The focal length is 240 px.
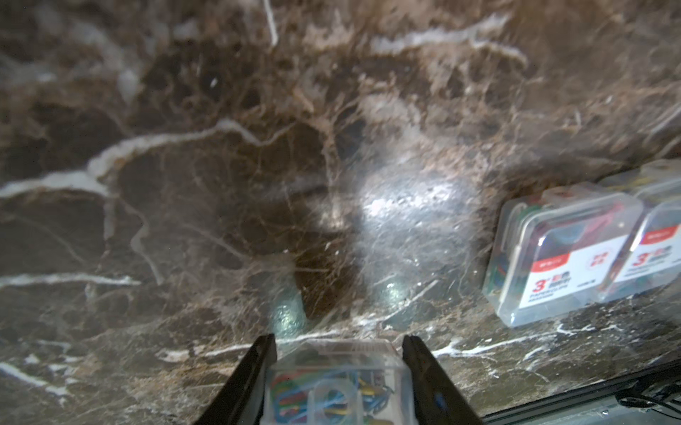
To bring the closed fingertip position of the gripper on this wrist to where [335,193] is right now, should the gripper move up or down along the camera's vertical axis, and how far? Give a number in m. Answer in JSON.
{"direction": "up", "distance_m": 0.058}

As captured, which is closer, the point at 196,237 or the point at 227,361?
the point at 196,237

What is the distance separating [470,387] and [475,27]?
11.00 inches

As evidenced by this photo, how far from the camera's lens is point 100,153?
8.1 cm

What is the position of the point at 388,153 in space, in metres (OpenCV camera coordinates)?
(0.021, -0.022, 0.098)

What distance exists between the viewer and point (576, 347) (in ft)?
0.742

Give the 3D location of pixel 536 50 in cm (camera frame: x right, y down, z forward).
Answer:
(7.3, -5.6, 8.7)

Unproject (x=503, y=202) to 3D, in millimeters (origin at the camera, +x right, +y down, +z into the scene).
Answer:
(83, -5, 120)

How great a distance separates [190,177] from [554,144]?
15.6 centimetres

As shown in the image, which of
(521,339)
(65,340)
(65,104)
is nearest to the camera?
(65,104)

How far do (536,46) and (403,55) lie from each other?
5.0 cm

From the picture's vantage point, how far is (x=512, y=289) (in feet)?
0.398

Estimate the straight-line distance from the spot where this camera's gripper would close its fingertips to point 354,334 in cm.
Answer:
6.7

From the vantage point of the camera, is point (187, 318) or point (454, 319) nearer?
point (187, 318)

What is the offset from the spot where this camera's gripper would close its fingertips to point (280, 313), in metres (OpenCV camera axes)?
(-0.032, 0.003, 0.039)

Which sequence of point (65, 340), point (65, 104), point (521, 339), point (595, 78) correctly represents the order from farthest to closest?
point (521, 339)
point (65, 340)
point (595, 78)
point (65, 104)

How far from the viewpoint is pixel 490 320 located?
0.175m

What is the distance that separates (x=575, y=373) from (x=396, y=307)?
0.902 ft

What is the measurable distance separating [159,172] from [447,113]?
0.363ft

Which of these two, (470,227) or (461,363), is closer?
(470,227)

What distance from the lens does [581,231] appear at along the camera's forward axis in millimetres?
106

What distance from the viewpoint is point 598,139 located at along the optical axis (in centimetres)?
11.1

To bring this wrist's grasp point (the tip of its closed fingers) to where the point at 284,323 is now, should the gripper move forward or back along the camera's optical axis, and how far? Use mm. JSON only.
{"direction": "forward", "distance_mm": 44}

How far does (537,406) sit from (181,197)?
0.432 m

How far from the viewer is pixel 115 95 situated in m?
0.073

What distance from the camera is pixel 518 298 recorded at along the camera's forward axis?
12.1 centimetres

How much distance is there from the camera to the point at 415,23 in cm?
7.7
